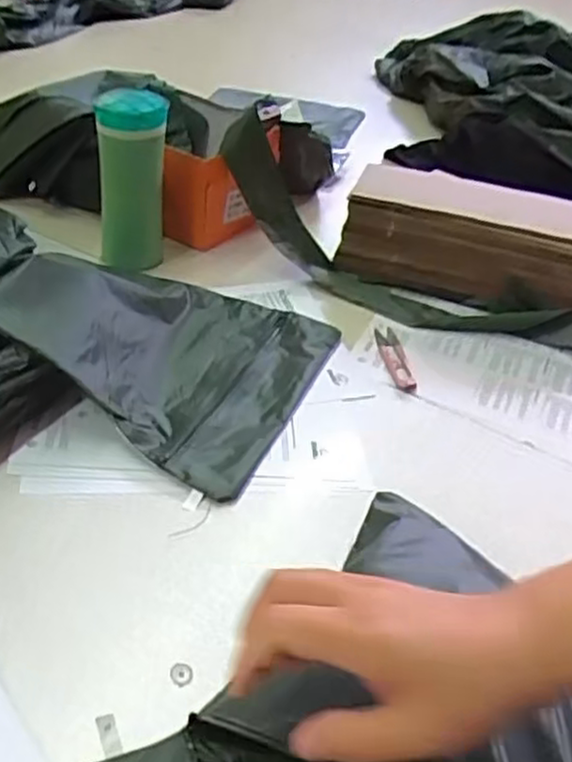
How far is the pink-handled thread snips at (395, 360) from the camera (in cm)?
71.9
